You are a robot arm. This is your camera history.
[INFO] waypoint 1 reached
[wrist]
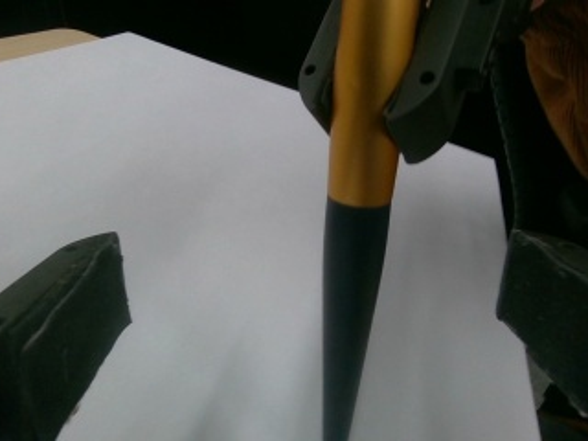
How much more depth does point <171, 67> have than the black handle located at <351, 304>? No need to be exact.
approx. 36 cm
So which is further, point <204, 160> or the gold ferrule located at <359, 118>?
point <204, 160>
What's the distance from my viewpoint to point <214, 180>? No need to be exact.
approx. 31 cm
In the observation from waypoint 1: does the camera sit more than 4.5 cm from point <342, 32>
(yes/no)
yes
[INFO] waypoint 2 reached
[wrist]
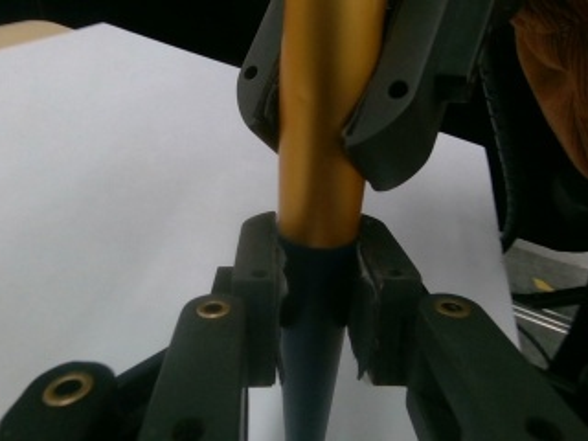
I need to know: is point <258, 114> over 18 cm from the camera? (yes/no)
no
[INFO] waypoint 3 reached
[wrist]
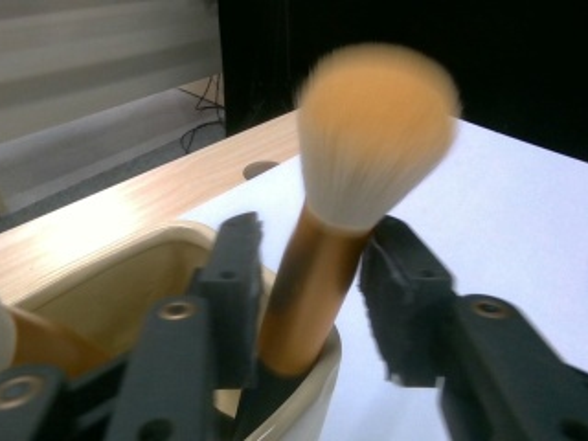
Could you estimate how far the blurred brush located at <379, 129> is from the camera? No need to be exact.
approx. 8 cm
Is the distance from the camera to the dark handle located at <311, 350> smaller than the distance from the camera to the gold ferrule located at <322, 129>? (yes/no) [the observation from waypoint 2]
no
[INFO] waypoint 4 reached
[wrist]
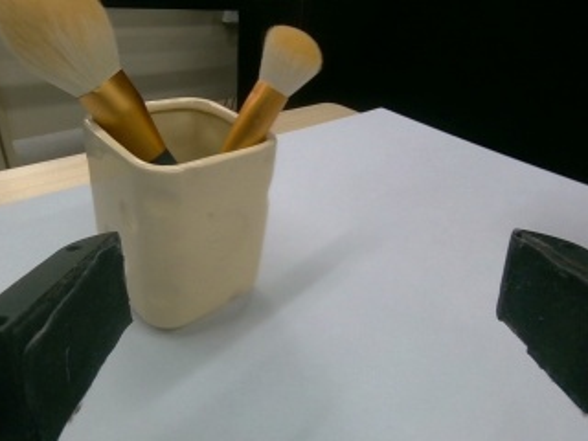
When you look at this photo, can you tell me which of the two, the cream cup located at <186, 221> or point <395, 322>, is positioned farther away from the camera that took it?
point <395, 322>
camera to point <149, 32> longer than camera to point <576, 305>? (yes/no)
yes
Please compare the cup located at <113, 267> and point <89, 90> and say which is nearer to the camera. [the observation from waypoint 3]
the cup located at <113, 267>
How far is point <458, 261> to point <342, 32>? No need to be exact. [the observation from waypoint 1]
approx. 25 cm
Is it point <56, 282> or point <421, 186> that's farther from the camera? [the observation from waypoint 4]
point <421, 186>
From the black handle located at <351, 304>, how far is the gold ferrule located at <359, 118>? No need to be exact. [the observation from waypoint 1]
approx. 5 cm
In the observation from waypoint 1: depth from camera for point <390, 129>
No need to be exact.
approx. 9 cm
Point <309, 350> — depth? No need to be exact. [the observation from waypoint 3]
approx. 9 cm
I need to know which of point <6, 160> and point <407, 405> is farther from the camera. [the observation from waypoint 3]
point <6, 160>
